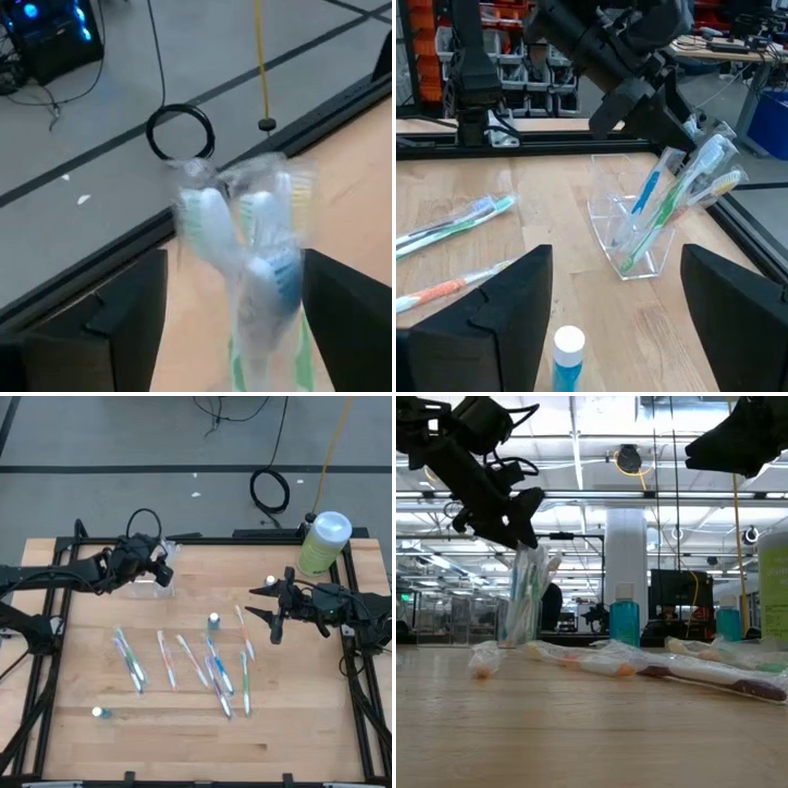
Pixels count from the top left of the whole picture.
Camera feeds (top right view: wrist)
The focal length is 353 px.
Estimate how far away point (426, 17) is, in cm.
224.4
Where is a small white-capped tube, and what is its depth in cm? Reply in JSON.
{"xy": [567, 352], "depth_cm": 25.0}
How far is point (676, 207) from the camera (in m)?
0.377
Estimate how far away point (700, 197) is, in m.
0.367
